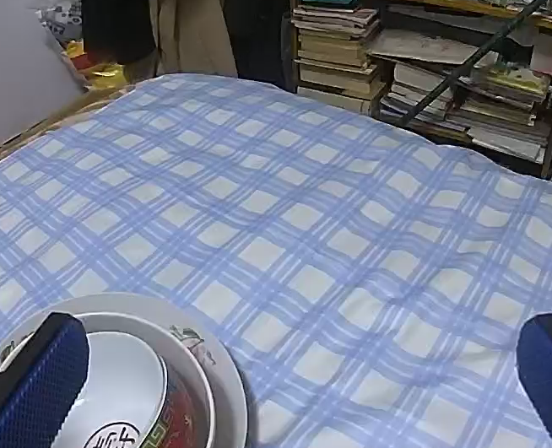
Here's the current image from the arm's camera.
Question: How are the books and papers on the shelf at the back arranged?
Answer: Stacked in piles

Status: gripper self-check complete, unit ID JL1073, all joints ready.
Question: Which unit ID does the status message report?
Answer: The status message reports unit ID JL1073.

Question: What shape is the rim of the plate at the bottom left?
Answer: Round

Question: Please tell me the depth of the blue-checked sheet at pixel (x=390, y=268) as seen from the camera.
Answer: 42.8 centimeters.

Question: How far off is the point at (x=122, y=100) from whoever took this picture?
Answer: 71.1 centimeters.

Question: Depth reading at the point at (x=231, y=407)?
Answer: 31.4 centimeters.

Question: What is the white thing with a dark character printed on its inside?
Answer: It is a bowl.

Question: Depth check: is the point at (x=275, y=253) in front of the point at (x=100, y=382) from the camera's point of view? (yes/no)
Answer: No.

